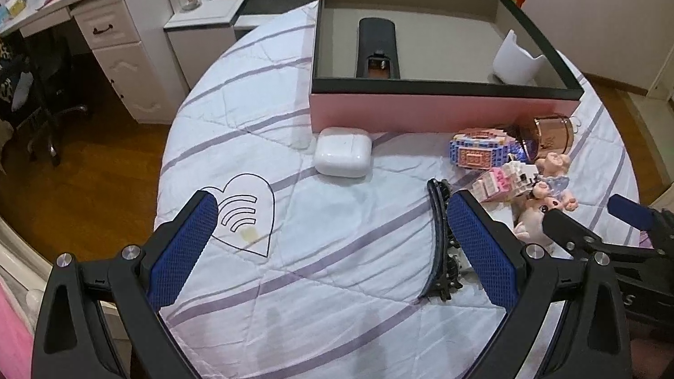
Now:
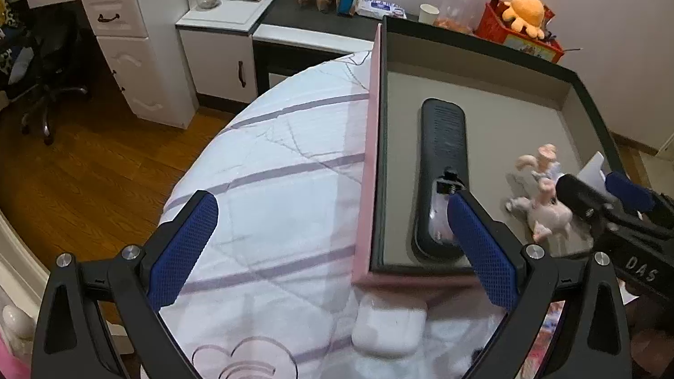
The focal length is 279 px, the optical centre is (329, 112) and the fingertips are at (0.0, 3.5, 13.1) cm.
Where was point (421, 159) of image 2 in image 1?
[359, 52]
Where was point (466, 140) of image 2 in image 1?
[396, 38]
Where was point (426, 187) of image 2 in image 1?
[361, 65]
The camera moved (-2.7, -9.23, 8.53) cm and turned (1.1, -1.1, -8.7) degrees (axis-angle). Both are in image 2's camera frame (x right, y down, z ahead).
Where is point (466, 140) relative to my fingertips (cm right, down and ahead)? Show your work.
Same point in image 1: (396, 38)
Lens distortion: too large to triangulate
Depth ≈ 22.8 cm
Right of the camera ≈ 12.3 cm
Down from the camera ≈ 2.5 cm
From the fingertips = (right, down, depth) − fingertips = (12.3, 2.5, 22.8) − (0.0, 3.5, 13.1) = (12.3, -1.0, 9.7) cm
Between the fingers? no
